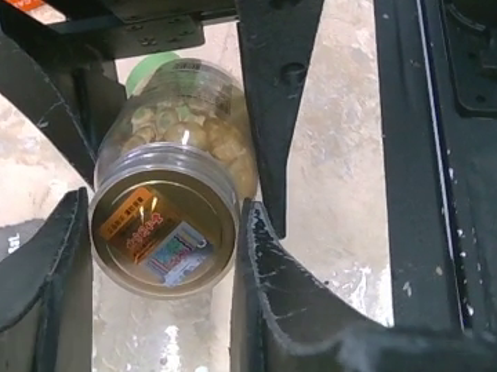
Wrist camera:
Work out how far left or right the bottle is from the claw. Measure in centimetres. Answer: 0.3 centimeters to the right.
What is the fingertip distance to the lid at pixel (164, 217) (centimetres)? Answer: 1.3 centimeters.
